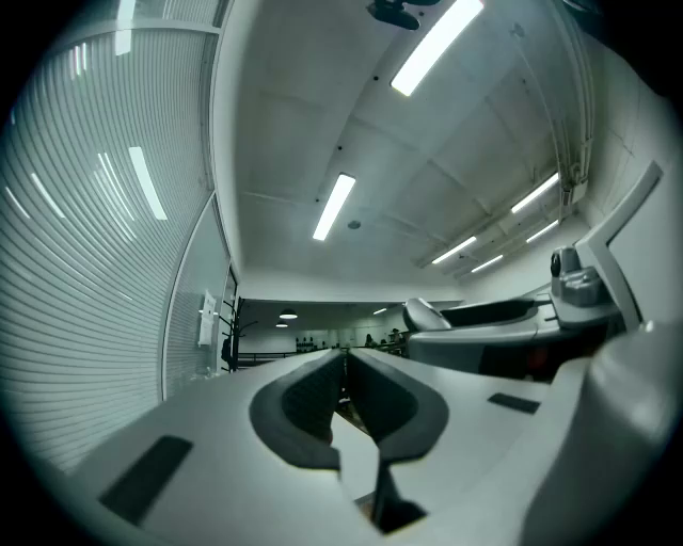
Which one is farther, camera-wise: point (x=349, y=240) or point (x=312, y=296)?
point (x=349, y=240)
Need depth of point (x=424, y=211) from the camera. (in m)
3.17 m
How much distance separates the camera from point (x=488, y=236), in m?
3.78 m
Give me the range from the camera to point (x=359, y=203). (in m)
2.87 m
